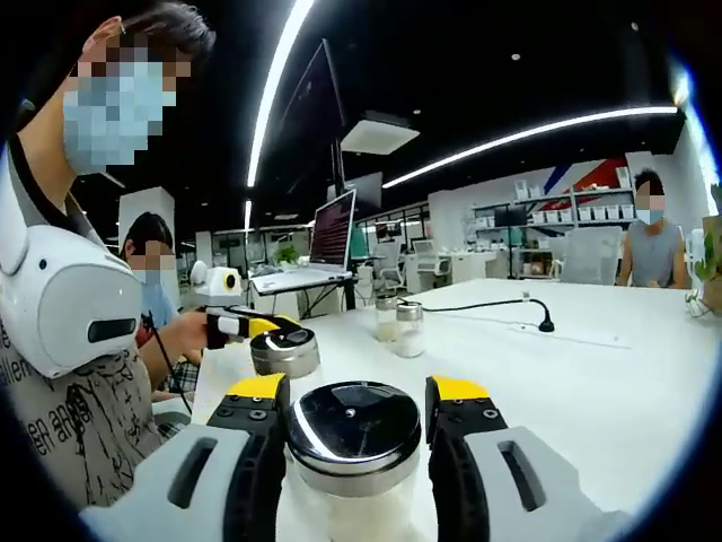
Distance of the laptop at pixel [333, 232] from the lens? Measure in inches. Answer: 31.2 in.
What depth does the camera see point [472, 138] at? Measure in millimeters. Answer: 3207 mm.
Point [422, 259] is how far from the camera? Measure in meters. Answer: 3.921 m.
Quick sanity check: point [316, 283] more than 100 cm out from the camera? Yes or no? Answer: No.
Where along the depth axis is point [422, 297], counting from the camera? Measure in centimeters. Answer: 84.1 cm.
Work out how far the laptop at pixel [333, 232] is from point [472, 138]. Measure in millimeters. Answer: 3750 mm.
